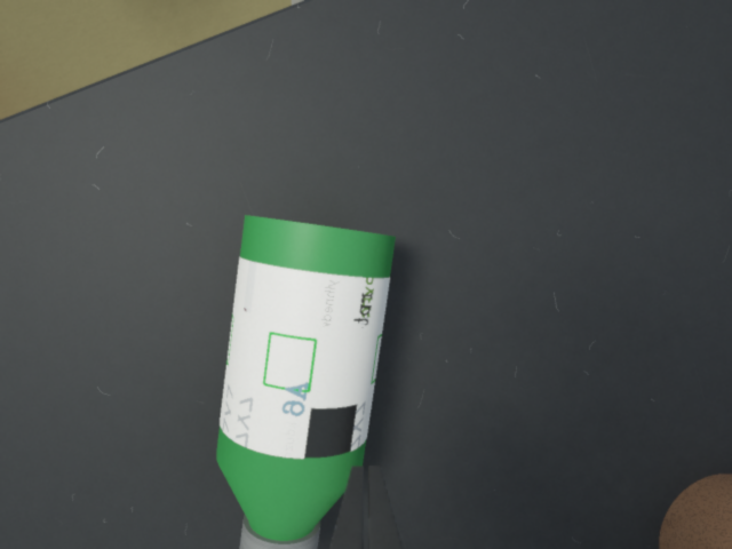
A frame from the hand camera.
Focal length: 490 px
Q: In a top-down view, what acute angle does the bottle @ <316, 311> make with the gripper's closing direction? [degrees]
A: 82
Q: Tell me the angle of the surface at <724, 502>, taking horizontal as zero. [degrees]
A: 88
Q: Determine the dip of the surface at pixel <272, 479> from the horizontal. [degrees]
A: 12
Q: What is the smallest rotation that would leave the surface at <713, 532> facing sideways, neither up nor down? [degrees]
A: 2
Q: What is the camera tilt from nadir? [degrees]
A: 9
